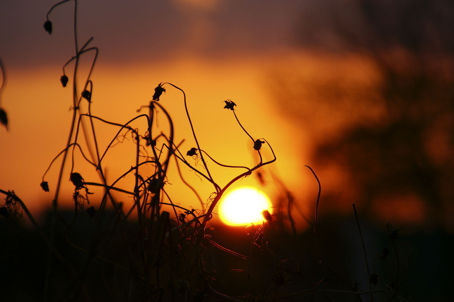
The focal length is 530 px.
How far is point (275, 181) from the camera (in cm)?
62.5
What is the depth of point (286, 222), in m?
0.631
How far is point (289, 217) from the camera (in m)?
0.617
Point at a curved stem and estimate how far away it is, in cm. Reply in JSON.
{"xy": [194, 135], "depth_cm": 55.2}
